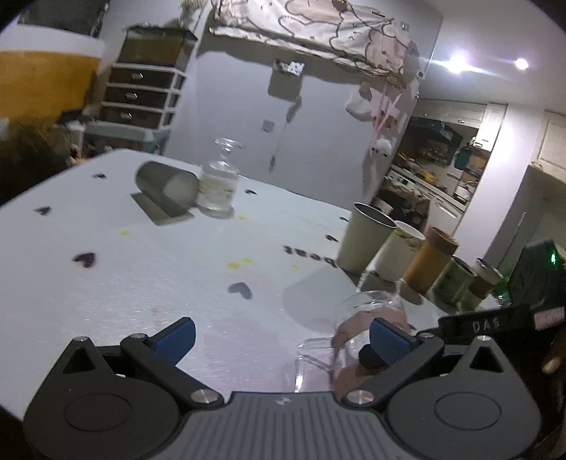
Which has the larger distance to the camera, the point at (394, 241) or the point at (170, 161)? Tell me briefly.
Answer: The point at (170, 161), it's more distant.
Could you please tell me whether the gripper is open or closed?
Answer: It appears to be open.
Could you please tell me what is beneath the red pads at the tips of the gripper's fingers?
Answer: The pads on the gripper's fingertips are actually blue, not red, and the white tabletop is beneath them.
distance from camera to the grey metal cup at (166, 188) in inches? A rough figure will do. Tell me briefly.
Answer: I'd estimate 14 inches.
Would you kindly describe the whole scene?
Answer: A gripper with blue-tipped fingers reaches over a white table marked with small dark and yellow shapes. Several cups and clear glass items stand on the table, and a dark cylindrical container lies on its side. Behind it are a pale wall with draped patterned fabric, a stack of drawers and a cluttered counter.
